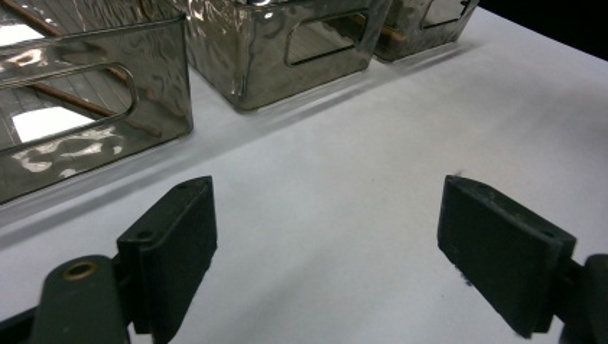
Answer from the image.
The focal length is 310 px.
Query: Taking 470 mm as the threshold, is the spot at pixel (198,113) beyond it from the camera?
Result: No.
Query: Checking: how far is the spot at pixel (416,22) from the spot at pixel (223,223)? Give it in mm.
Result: 265 mm.
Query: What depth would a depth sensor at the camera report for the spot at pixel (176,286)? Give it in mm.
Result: 69 mm.
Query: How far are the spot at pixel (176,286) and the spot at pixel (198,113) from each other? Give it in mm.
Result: 175 mm.
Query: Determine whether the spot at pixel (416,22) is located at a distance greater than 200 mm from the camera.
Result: Yes.
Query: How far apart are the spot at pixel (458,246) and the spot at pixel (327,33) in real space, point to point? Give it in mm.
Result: 301 mm.
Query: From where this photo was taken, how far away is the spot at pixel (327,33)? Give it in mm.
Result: 338 mm.
